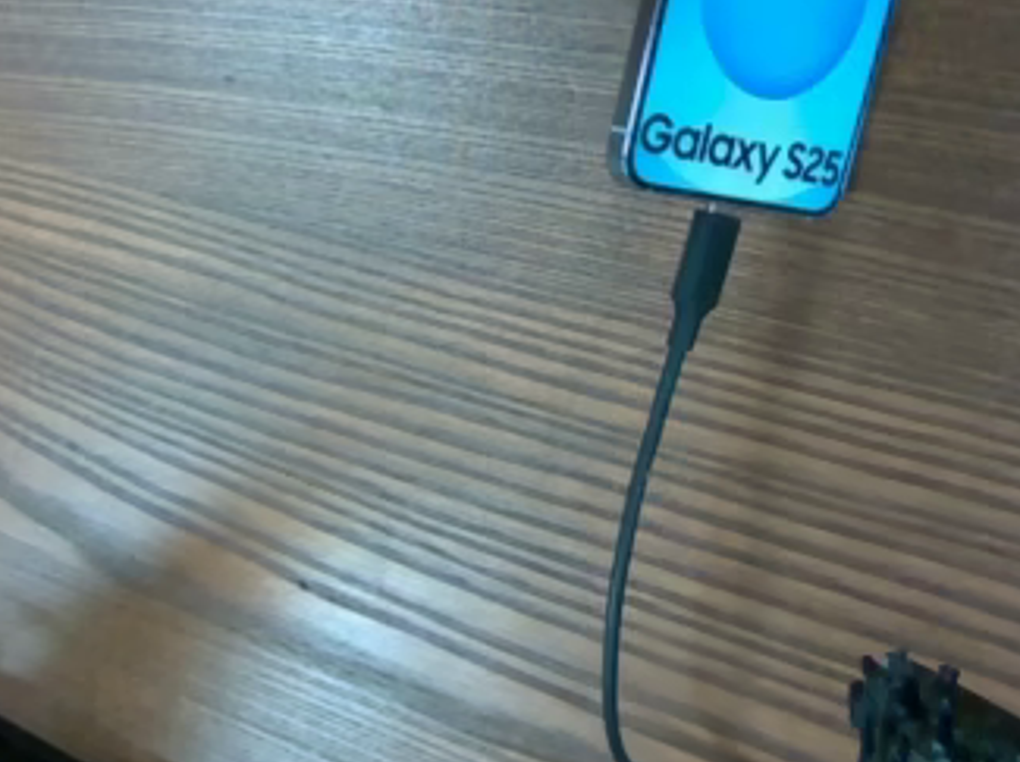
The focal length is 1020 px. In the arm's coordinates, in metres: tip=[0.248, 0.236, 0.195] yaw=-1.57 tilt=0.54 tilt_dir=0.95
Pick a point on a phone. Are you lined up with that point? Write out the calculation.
Phone: at (767, 23)
Where the gripper would land: (713, 382)
Offset right in the image ≈ 0.013 m
Offset up in the image ≈ 0.089 m
Image right, in the arm's axes = (cos(yaw), sin(yaw)) = (cos(-1.57), sin(-1.57)) = (0.001, -1.000)
Image up, in the arm's axes = (-sin(yaw), cos(yaw)) = (1.000, 0.001)
Move = offset right * image right + offset up * image up = 0.013 * (0.001, -1.000) + 0.089 * (1.000, 0.001) = (0.089, -0.013) m
Target = tip + move = (0.248, 0.236) + (0.089, -0.013) = (0.337, 0.223) m
Distance to move = sqrt(0.089^2 + (-0.013)^2) = 0.090 m
Lined up (within 0.02 m)? 0.090 >= 0.02, so no
